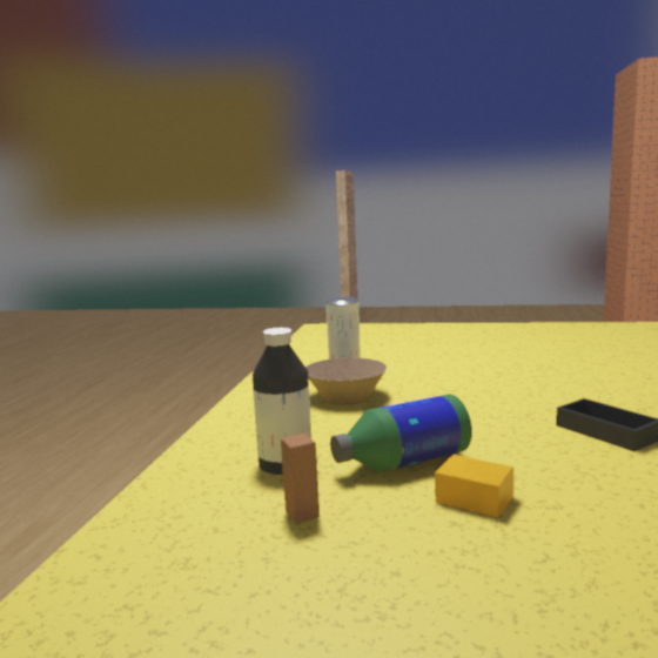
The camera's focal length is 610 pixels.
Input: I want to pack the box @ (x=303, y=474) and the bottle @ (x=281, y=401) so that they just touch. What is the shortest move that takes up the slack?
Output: Around 76 mm
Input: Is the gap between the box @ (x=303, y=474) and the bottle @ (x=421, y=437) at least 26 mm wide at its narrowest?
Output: Yes
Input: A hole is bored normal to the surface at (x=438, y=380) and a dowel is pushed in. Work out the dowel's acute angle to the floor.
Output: Around 90°
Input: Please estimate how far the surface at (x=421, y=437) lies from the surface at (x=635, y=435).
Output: Around 246 mm
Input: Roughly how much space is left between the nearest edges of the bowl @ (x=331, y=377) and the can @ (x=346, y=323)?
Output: Around 9 mm
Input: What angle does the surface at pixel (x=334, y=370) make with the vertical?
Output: Around 33°
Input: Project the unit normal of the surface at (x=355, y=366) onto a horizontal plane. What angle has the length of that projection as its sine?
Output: Around 58°
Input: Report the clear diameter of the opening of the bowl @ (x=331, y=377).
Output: Around 122 mm
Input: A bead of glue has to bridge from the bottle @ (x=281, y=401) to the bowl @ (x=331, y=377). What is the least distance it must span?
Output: Around 142 mm
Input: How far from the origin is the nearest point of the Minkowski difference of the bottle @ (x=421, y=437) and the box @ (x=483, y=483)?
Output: Around 34 mm
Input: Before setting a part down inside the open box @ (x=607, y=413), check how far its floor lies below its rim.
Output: Around 21 mm
